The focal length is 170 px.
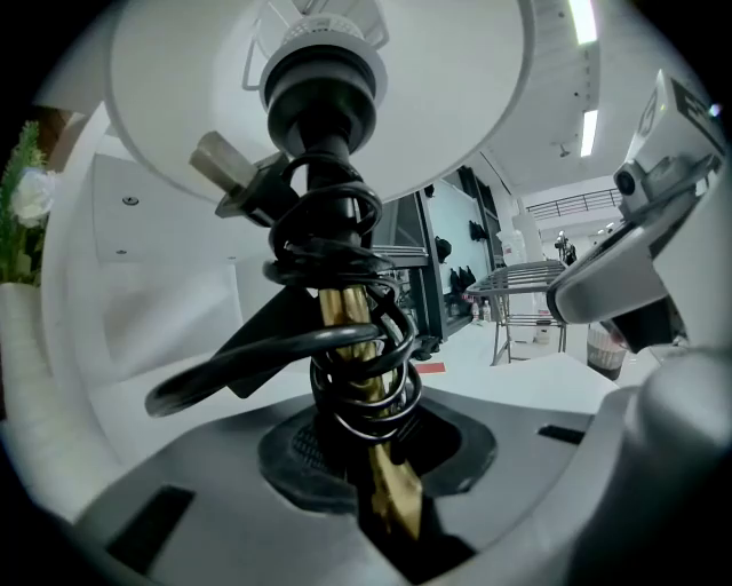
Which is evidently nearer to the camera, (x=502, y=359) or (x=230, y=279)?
(x=230, y=279)

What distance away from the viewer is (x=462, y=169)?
2.09 m

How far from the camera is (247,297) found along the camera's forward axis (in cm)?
30.8

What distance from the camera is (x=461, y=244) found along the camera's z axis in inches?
69.48

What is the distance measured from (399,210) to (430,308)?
0.83 m

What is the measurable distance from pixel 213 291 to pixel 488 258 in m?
2.92

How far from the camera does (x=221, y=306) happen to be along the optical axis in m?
0.31

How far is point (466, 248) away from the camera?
1823 millimetres

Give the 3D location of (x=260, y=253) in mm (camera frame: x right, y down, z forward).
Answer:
(-203, -80, 287)

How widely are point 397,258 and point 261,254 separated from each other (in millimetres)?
890

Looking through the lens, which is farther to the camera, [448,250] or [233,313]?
[448,250]

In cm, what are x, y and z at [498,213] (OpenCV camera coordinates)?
(244.1, -156.7, 264.3)

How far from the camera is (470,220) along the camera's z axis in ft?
6.50

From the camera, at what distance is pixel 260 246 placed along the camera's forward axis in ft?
0.94

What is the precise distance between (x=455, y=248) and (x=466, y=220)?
588mm

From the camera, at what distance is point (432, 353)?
114.7cm

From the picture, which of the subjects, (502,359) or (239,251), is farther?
(502,359)

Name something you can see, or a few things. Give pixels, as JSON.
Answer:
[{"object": "plug", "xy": [230, 172]}, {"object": "black cord", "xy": [355, 389]}, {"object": "brass stem", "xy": [353, 308]}]
